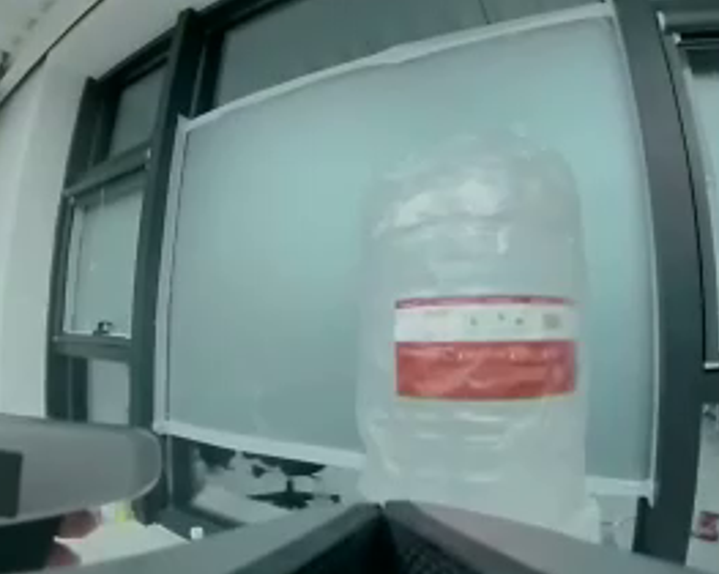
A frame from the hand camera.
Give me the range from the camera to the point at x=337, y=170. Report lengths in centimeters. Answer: I'd estimate 120.4 cm.
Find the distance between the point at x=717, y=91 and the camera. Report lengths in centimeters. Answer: About 72.1 cm.
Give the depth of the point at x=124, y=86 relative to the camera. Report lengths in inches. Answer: Approximately 82.2 in.
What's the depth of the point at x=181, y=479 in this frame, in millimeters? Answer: The point at x=181, y=479 sits about 1466 mm away.
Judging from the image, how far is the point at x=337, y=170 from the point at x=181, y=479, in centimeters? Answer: Best guess: 129.5 cm.
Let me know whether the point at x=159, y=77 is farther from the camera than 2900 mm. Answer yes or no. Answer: No
